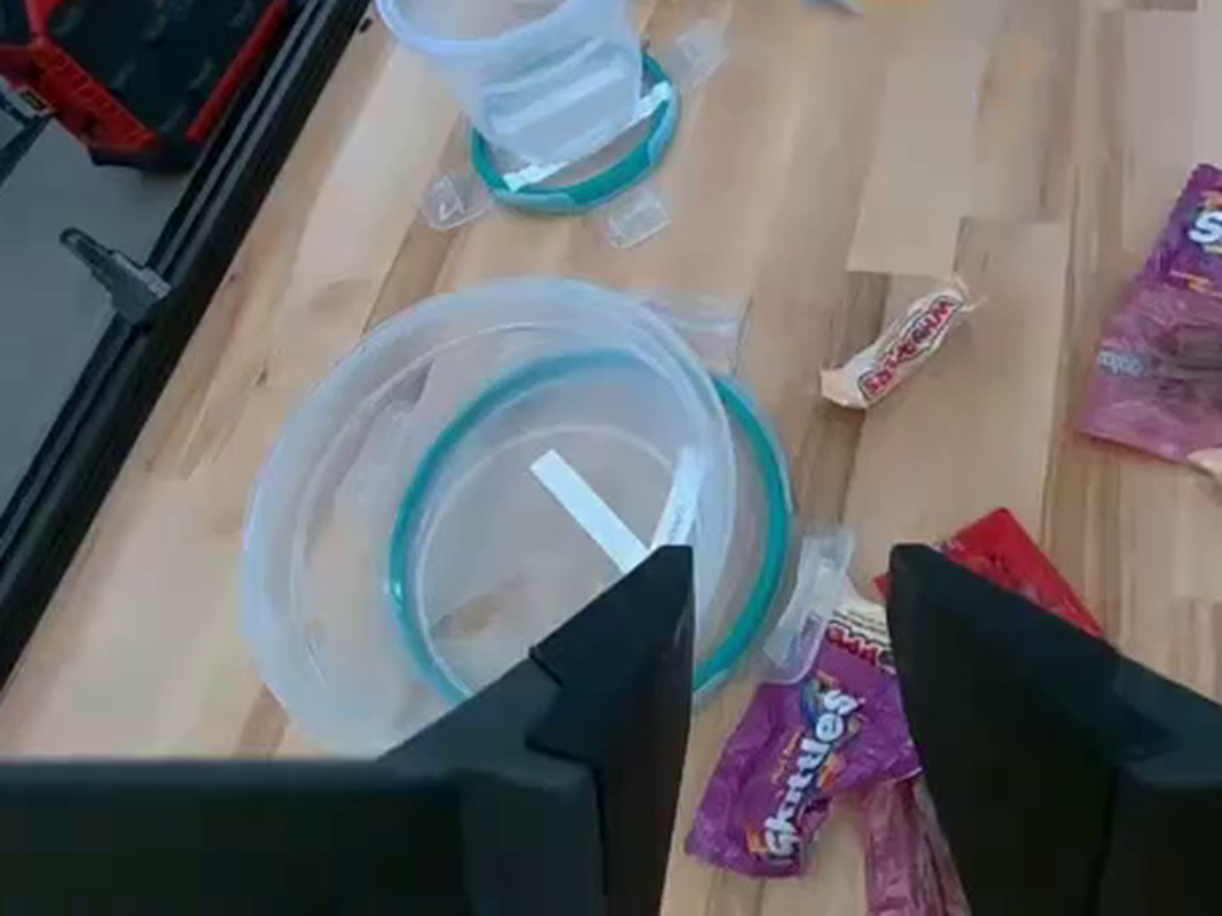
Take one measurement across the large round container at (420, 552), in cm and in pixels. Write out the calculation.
Physical size ≈ 17.5 cm
Edges: (245, 588), (721, 402)
Size in pixels = sqrt((721 - 245)^2 + (588 - 402)^2) = 511 px
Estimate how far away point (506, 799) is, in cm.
4.0
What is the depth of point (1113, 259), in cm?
35.5
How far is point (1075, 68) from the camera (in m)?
0.399
